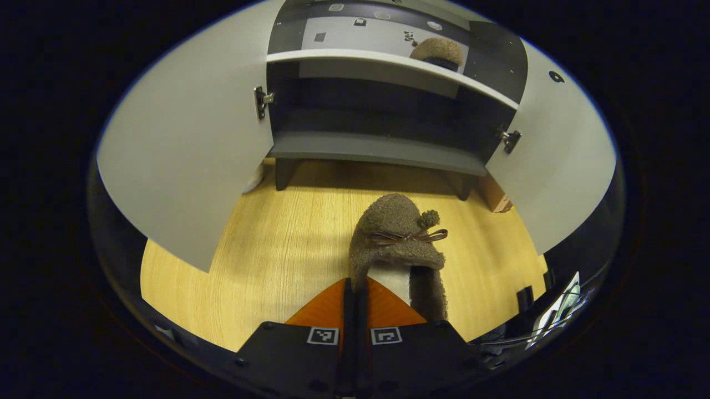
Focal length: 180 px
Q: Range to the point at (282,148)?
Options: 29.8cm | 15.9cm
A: 29.8cm
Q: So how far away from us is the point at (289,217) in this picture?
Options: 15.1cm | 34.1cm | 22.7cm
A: 34.1cm
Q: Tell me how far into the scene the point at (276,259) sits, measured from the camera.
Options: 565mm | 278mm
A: 278mm
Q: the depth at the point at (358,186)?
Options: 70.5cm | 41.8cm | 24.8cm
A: 41.8cm
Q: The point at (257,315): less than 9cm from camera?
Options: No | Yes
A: No
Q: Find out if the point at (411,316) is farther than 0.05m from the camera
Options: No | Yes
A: Yes
